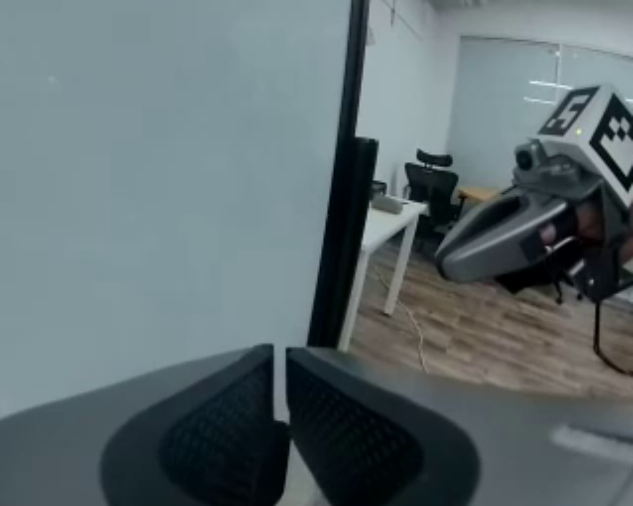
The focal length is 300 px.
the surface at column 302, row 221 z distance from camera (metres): 0.180
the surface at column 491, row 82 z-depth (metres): 2.540
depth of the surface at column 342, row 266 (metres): 0.236
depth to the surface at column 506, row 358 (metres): 1.785
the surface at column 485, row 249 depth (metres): 0.213
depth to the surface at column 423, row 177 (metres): 2.713
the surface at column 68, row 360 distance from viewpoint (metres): 0.083
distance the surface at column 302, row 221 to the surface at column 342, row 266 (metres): 0.069
